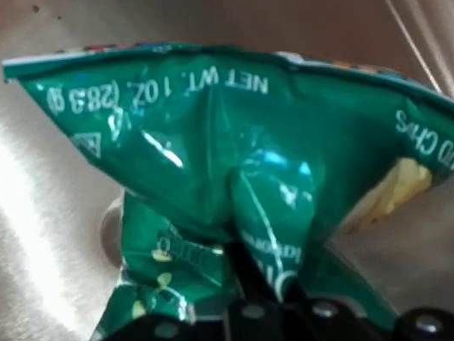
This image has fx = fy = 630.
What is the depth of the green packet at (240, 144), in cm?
14.7
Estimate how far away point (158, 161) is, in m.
0.14
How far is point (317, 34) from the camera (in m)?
0.29
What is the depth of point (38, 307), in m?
0.39
